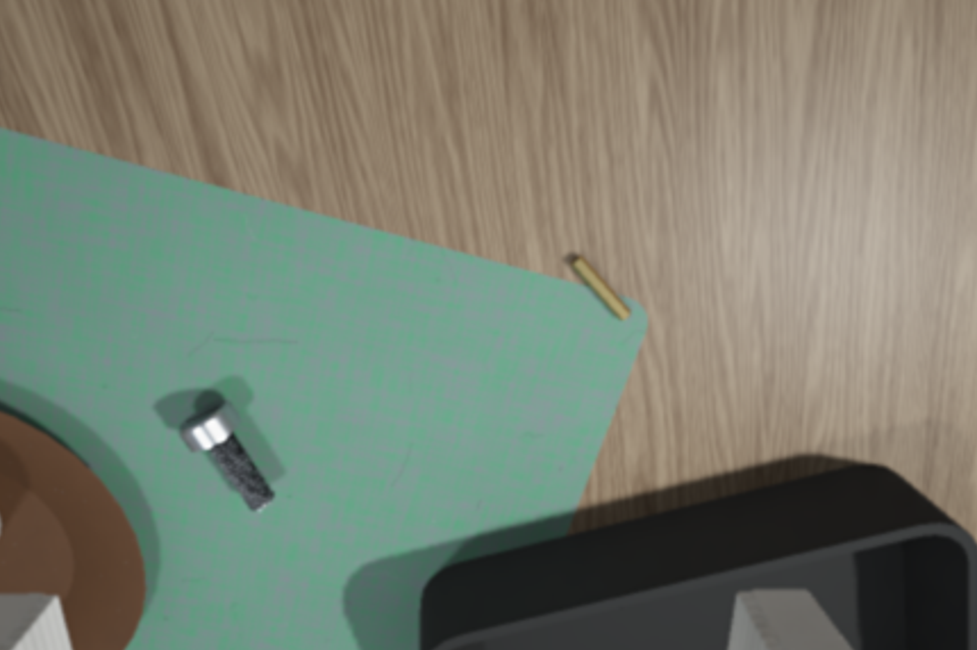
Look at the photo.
[request] Pick whichever of the surface at (834, 212) and the bolt is closer to the fingertips.
[reply] The bolt.
[request] fingertips to the driver bit, forward component along the gripper's pointing direction only (cm)? No need to be exact.
[reply] 28 centimetres.
[request] how far ahead of the gripper tips is the surface at (653, 564) along its axis
Measure in cm. No need to be exact.
[reply] 25 centimetres.
[request] Which side would I find the driver bit on relative to my fingers, left or right?
[reply] Right.
[request] Estimate how far the surface at (653, 564) sits to the left or right of the gripper tips. Measure in cm. No need to be exact.
[reply] Right 11 centimetres.
